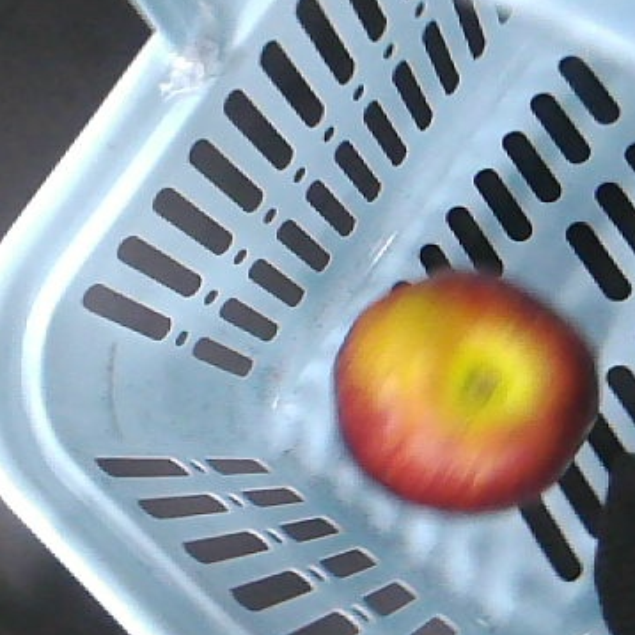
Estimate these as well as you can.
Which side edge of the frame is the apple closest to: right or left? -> right
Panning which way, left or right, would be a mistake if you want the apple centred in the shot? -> left
